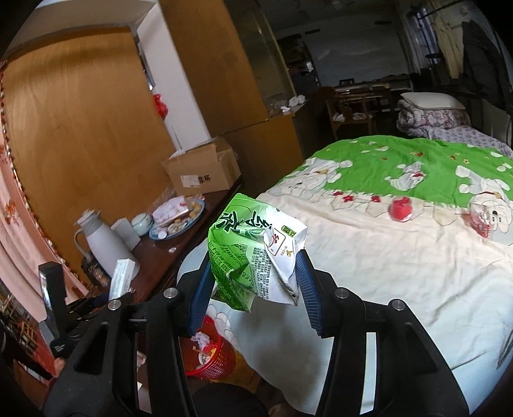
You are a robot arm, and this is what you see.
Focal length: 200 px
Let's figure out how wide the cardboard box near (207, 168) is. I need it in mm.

262 mm

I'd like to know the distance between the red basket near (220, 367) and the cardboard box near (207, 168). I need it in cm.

91.2 cm

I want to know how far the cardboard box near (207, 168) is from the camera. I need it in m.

1.026 m

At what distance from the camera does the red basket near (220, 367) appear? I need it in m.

0.399 m

